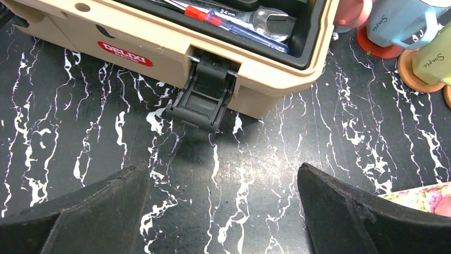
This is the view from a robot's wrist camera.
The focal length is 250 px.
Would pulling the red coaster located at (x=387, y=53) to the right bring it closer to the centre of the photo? no
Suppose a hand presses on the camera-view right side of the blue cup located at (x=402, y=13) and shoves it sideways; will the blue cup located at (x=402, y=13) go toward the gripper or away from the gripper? toward the gripper
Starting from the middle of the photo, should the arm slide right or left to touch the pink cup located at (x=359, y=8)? right
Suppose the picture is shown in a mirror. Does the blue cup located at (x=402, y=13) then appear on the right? no
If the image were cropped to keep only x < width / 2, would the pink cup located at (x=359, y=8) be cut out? yes
